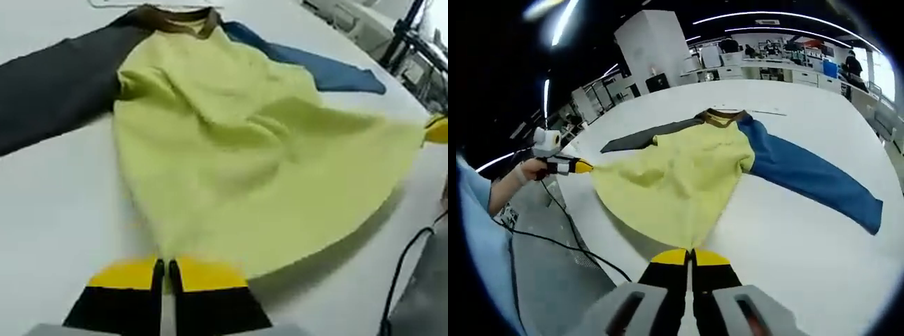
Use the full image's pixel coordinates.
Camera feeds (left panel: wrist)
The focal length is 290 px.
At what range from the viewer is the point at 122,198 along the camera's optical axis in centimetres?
20.2

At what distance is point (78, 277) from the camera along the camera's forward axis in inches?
6.10

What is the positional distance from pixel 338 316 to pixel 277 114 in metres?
0.201

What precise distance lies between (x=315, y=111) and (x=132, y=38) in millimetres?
248

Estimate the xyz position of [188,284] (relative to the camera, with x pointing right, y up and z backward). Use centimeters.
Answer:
(-1.0, -3.9, -9.2)

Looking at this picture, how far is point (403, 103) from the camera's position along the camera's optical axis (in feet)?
1.961

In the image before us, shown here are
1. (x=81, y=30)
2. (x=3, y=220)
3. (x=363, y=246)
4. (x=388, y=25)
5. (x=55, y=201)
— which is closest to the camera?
(x=3, y=220)

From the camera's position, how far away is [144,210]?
0.647ft

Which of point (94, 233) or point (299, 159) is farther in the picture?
point (299, 159)

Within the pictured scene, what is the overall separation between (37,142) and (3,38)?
201mm

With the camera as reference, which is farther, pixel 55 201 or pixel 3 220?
pixel 55 201

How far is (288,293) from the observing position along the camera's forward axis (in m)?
0.204

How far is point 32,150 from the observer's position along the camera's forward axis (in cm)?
19.3

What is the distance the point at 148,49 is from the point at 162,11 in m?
0.097

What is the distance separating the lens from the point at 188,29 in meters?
0.388

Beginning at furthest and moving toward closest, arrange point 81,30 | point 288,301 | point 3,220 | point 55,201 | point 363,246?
1. point 81,30
2. point 363,246
3. point 288,301
4. point 55,201
5. point 3,220

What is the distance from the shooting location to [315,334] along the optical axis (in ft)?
0.614

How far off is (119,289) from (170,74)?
254 mm

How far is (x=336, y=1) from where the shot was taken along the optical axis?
13.628 feet

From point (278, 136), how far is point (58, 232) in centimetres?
21.0

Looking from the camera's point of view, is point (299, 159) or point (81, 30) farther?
point (81, 30)

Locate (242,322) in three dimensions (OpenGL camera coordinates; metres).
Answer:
(0.007, -0.044, -0.073)

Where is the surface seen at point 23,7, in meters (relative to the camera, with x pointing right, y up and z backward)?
(-0.308, 0.253, -0.324)
